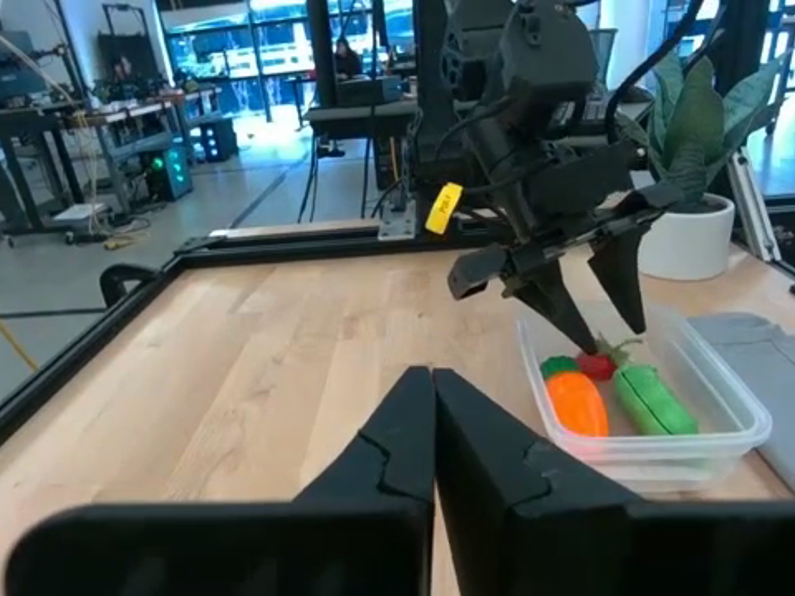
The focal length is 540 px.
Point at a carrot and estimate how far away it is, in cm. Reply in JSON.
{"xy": [575, 398], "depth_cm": 34.5}
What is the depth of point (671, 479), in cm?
30.7
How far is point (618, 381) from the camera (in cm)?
38.1
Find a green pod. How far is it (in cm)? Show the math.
Position in the image: (660, 416)
Edges: (633, 420), (670, 392)
Size in pixels = √((670 - 633)² + (420 - 392)²) = 46 px
Physical size ≈ 3.0 cm
Depth = focal length · physical size / size in pixels = 540 · 3.0 / 46 = 35.2 cm
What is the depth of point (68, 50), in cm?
382.2
